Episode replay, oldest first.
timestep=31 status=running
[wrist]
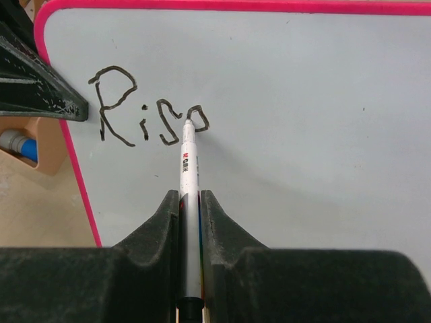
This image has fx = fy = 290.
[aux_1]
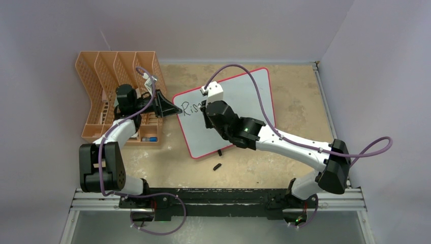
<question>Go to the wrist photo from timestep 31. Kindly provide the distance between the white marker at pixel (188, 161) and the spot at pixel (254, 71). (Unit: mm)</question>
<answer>68</answer>
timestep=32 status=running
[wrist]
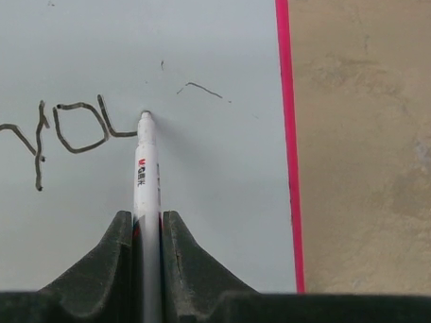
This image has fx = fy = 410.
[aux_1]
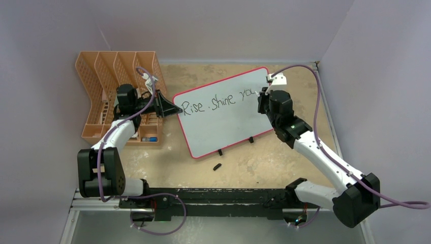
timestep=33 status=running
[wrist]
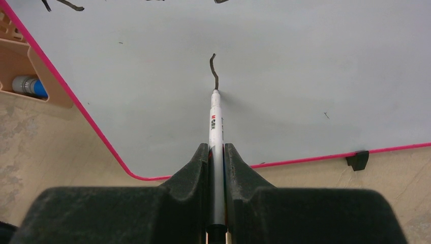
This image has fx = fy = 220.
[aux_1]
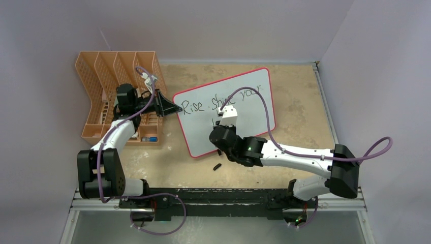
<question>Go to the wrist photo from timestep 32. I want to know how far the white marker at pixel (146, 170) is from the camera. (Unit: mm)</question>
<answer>154</answer>
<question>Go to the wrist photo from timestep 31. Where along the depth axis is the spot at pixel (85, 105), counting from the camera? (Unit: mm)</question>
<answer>190</answer>
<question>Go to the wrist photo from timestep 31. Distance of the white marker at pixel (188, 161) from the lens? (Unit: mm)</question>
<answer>162</answer>
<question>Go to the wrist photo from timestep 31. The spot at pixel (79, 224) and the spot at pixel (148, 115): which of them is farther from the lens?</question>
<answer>spot at pixel (79, 224)</answer>
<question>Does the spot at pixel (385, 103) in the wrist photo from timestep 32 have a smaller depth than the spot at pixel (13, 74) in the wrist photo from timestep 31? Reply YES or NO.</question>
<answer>NO.</answer>
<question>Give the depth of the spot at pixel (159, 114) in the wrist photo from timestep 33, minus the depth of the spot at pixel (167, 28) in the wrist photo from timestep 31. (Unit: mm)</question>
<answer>45</answer>
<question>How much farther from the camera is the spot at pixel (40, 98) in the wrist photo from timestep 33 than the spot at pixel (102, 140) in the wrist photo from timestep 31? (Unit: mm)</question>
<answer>128</answer>
